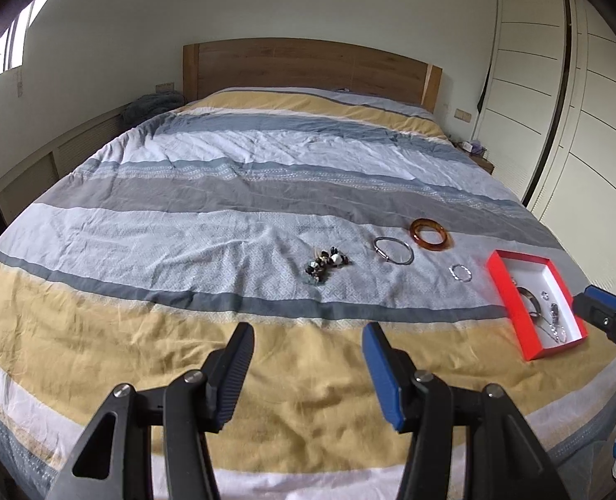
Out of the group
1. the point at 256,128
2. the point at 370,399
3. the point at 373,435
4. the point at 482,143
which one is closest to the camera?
the point at 373,435

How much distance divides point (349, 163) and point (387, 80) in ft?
4.269

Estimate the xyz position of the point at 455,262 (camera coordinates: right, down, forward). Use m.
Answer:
(0.252, 0.019, 0.383)

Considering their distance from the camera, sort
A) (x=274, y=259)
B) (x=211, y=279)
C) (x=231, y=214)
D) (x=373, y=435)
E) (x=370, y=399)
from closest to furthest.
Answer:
(x=373, y=435) → (x=370, y=399) → (x=211, y=279) → (x=274, y=259) → (x=231, y=214)

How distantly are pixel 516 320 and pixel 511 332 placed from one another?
2.4 cm

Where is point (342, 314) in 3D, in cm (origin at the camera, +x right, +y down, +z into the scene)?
(4.0, 7.4, 28.4)

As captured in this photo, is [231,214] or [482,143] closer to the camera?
[231,214]

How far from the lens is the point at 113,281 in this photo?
0.271m

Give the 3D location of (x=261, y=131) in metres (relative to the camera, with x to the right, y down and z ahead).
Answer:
(-0.170, -0.439, 0.858)

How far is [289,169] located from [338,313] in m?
0.415

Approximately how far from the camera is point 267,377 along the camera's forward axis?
21.6 cm

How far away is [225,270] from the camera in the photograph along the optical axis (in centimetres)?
31.3

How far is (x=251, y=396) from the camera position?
0.646 feet

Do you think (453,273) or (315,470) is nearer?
(315,470)

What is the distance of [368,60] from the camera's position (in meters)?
1.358

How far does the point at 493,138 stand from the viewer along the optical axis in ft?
4.803

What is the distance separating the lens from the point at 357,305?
0.296 metres

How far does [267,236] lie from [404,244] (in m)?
0.226

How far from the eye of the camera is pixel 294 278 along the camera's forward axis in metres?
0.315

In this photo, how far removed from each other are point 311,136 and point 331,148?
4.66 inches

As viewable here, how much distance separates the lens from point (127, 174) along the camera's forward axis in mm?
523

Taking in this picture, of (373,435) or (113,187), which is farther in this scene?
(113,187)

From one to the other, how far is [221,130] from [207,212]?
61.4 cm
